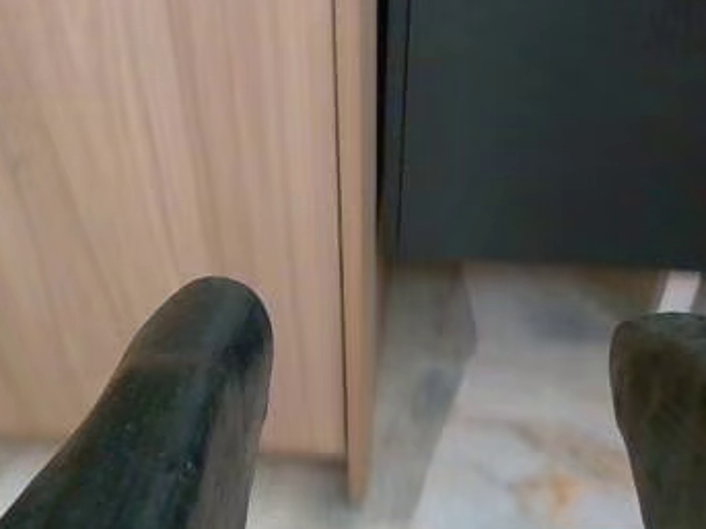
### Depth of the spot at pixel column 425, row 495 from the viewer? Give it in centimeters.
About 92.6 centimeters from the camera.

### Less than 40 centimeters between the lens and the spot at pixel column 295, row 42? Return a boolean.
false

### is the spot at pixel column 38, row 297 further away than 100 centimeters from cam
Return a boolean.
false

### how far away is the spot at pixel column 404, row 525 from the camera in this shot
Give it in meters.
Approximately 0.896 meters.

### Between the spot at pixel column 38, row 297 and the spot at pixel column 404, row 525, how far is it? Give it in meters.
Just about 0.445 meters.

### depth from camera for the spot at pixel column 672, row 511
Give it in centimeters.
8.6 centimeters.

